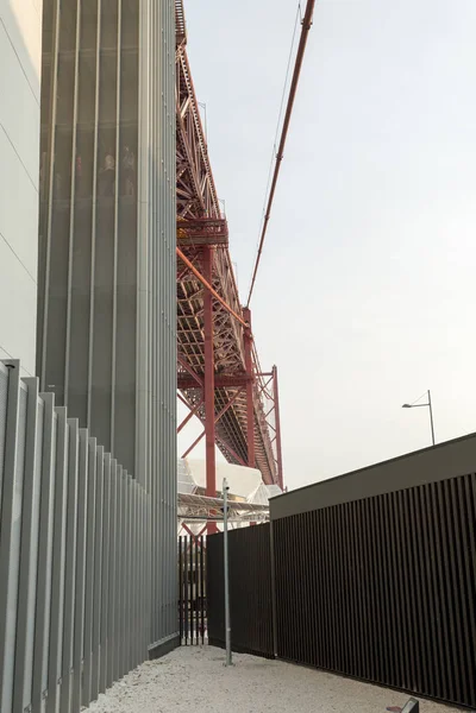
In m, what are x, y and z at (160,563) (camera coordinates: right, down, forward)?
(-1.86, 4.95, 18.56)

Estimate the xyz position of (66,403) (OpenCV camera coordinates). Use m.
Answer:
(-3.83, 1.05, 17.34)

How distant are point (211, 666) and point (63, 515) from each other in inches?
420

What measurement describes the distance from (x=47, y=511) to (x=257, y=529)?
12.5 m

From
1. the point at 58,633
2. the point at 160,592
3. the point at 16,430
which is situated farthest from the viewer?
the point at 160,592

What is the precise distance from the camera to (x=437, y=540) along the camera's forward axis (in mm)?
10578

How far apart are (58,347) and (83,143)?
207 inches

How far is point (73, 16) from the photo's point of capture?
64.7ft

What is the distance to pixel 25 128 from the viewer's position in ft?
36.4

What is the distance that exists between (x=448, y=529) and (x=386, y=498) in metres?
1.80

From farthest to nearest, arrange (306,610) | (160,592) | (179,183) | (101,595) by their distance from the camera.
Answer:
1. (179,183)
2. (160,592)
3. (306,610)
4. (101,595)

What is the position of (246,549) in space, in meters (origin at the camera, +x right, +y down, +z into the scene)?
(0.22, 4.80, 19.31)

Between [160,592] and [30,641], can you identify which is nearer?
[30,641]

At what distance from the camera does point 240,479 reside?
151 feet

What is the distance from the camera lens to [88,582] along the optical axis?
347 inches

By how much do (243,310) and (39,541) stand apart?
2186 inches

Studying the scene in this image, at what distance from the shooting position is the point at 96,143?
1936 cm

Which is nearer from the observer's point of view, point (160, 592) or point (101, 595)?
point (101, 595)

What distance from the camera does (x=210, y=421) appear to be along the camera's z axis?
127ft

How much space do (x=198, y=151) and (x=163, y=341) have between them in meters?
14.7

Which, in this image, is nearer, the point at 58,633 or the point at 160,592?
the point at 58,633

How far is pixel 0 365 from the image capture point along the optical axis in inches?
219

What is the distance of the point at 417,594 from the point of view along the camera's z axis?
11070mm
